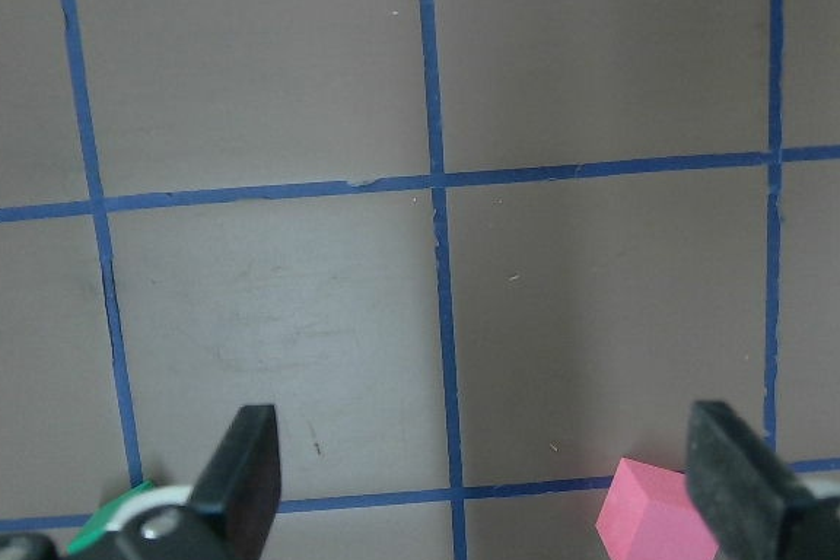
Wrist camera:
Looking down the gripper's axis, how far ahead of the tips is the pink cube seen at (658,544)? A rough figure will do. Reply in plain English.
10 inches from the fingertips.
Which way is the pink cube seen at (658,544) from the gripper, left or right? Reply in plain English.
Hmm, right.
Does the robot need to move its hand up or down, as its camera sees things, to point at the pink cube seen at (658,544)? Reply in plain English.
Down from the camera's view.
